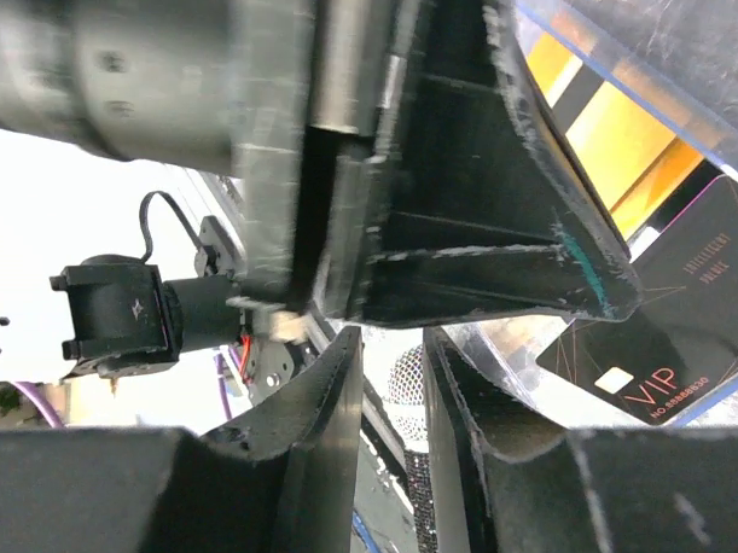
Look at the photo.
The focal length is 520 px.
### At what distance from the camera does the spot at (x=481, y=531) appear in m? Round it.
about 0.06 meters

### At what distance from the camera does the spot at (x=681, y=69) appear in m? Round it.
about 0.18 meters

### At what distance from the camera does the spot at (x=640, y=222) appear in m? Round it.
about 0.19 meters

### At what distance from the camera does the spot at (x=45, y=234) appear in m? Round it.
about 0.67 meters

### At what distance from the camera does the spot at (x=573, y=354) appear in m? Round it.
about 0.22 meters

